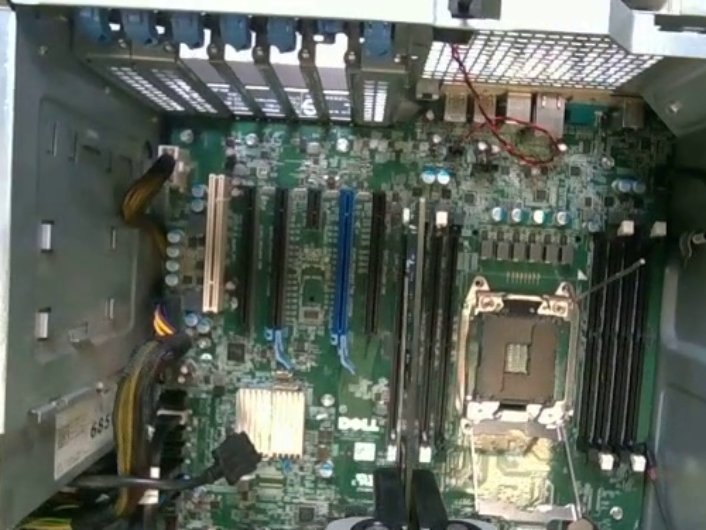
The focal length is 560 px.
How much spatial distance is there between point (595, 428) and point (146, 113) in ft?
1.142

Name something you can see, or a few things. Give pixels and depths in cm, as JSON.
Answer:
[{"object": "silver heatsink", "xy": [273, 421], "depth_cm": 35.6}, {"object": "motherboard", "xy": [335, 440], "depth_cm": 36.6}, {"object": "CPU socket", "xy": [517, 354], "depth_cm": 36.0}]

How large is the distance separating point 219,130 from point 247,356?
148mm

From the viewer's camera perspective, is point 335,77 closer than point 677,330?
Yes

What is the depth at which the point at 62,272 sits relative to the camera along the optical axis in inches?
10.07

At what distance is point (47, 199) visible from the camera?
0.791 feet

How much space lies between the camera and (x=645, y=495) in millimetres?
359

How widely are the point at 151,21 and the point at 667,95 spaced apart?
254 mm

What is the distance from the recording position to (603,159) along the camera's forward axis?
1.169 feet

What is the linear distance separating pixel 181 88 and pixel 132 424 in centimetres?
17.8

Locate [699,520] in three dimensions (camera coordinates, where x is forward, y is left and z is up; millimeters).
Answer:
(303, -195, -144)

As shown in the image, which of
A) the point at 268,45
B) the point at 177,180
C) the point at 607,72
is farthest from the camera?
the point at 177,180

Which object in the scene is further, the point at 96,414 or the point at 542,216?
the point at 542,216

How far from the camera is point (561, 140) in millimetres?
352

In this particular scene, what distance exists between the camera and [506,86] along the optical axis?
0.323 m

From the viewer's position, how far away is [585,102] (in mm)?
338

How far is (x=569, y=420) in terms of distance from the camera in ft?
1.183

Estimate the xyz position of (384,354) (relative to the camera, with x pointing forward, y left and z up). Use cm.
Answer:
(36.4, -2.1, -5.8)
